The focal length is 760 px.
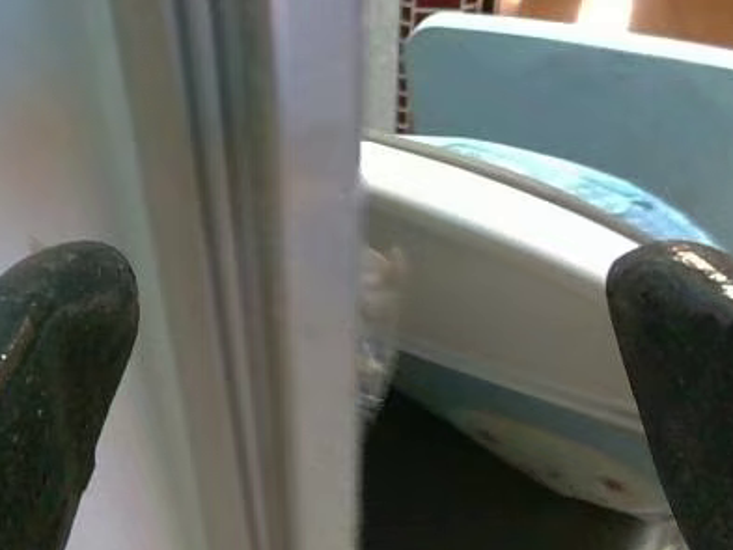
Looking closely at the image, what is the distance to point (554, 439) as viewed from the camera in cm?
50.6

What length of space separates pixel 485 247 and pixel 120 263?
0.618 feet

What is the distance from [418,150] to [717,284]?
21.0cm

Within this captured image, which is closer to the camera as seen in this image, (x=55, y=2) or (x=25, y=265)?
(x=25, y=265)

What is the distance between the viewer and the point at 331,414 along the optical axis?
0.566 feet

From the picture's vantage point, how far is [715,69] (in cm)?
59.0

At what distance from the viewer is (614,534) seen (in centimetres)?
54.8

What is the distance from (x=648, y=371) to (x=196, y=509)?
137 millimetres

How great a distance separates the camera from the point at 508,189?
269 mm

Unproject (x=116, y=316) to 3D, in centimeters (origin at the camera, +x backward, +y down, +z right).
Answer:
(-9.1, 0.5, -3.0)

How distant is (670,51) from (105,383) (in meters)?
0.614

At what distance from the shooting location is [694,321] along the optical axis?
0.273 feet

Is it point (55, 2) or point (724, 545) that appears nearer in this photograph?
point (724, 545)

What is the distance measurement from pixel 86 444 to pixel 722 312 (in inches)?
2.68

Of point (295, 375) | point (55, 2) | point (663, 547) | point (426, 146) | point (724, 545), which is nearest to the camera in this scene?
point (724, 545)

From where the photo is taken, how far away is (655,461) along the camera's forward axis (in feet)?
0.312

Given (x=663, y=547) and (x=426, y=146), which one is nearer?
(x=426, y=146)

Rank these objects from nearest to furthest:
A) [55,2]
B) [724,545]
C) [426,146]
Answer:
[724,545] < [55,2] < [426,146]

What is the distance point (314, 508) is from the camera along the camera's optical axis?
18.8 cm

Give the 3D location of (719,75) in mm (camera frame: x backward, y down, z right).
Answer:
(-593, -154, 270)

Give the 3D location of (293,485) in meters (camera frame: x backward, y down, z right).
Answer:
(-0.178, 0.049, -0.017)

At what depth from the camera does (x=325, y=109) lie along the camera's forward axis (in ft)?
0.412

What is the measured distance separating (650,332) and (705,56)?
583mm
